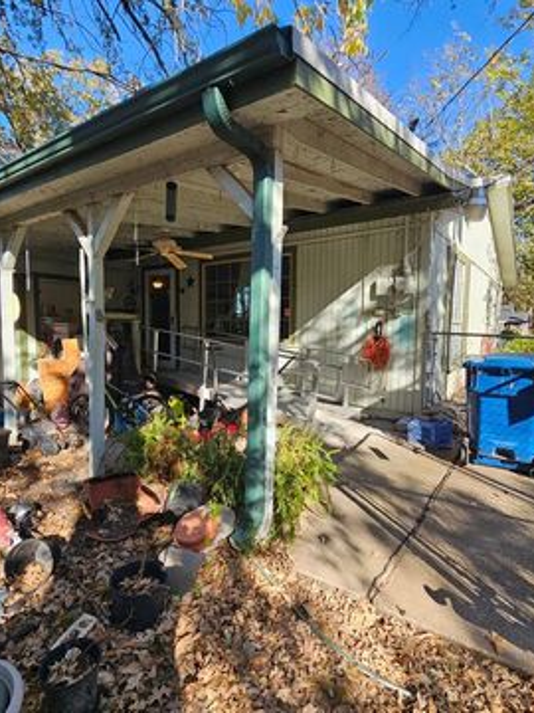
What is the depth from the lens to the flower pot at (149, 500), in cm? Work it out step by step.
Edges: (146, 483), (146, 519)
Actual span across the line of sight: about 29.5 cm
Span in pixels = 519 - 483 = 36 px
Focal length: about 430 px
Depth = focal length * actual span / span in pixels = 430 * 29.5 / 36 = 352.4 cm
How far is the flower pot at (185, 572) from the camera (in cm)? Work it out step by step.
Edges: (178, 545), (178, 595)
Actual span across the line of sight: about 31.2 cm
Span in pixels = 595 - 545 = 50 px
Depth = focal length * actual span / span in pixels = 430 * 31.2 / 50 = 268.3 cm
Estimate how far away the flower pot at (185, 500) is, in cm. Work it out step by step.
Edges: (166, 498), (205, 498)
Actual span across the line of sight: about 30.0 cm
Span in pixels = 205 - 166 = 39 px
Depth = focal length * actual span / span in pixels = 430 * 30.0 / 39 = 330.8 cm
